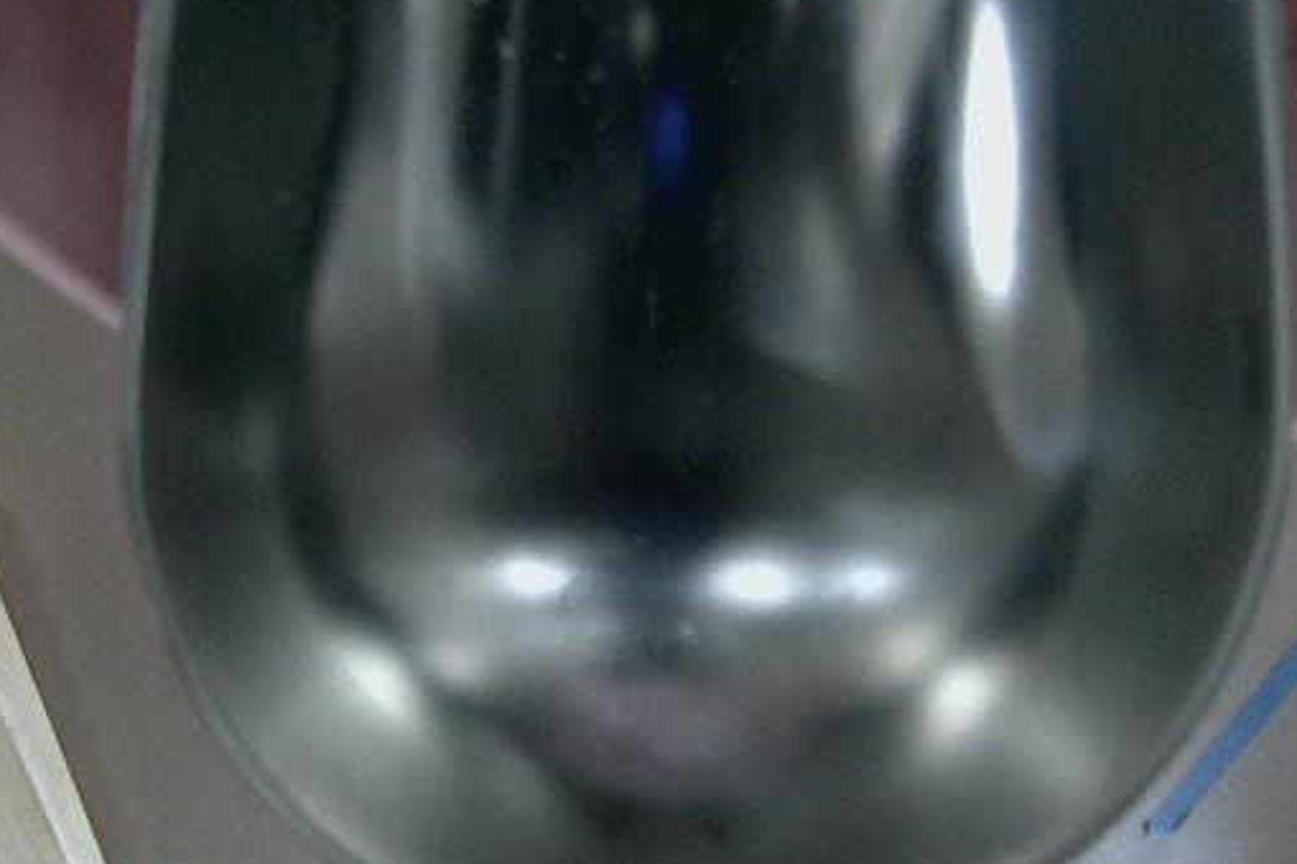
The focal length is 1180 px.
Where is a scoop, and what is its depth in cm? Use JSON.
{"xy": [712, 312], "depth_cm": 10.1}
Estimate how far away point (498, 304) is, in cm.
10.1
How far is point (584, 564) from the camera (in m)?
0.10
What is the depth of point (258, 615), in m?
0.11
